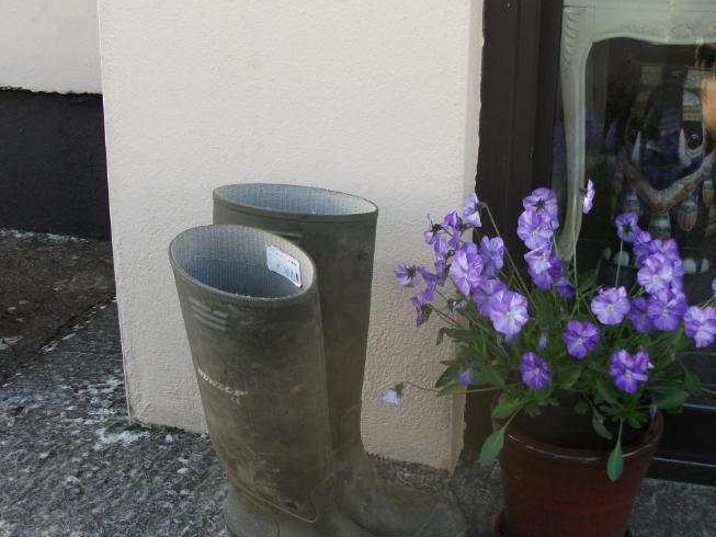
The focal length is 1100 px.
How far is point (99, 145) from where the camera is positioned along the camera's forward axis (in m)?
3.90

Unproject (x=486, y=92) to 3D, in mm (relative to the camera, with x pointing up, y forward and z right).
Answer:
(364, 2283, 266)

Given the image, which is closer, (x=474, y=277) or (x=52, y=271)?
(x=474, y=277)

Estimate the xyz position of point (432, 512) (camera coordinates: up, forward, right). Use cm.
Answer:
(-50, 223, 15)

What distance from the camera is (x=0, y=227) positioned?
4.15 metres

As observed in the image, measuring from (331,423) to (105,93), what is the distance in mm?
907

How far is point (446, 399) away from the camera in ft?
8.10

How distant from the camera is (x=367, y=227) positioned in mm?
2172

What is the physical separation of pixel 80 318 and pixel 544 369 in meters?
1.88

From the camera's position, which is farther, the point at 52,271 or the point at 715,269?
the point at 52,271

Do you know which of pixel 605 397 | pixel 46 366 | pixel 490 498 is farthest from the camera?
pixel 46 366

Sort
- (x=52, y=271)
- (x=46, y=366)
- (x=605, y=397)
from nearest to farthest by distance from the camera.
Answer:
(x=605, y=397), (x=46, y=366), (x=52, y=271)

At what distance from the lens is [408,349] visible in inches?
97.2

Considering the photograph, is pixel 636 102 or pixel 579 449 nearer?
pixel 579 449

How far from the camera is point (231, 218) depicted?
2220 millimetres

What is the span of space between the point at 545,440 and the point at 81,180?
7.90ft

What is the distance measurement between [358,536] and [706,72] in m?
1.26

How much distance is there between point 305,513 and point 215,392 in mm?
293

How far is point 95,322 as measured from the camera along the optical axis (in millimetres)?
3344

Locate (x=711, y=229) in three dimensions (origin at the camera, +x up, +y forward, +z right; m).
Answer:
(0.09, 2.52, 0.82)

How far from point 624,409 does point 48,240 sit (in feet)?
8.59

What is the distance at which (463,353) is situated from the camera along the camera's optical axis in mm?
2084

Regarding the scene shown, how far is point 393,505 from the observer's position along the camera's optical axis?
2220mm
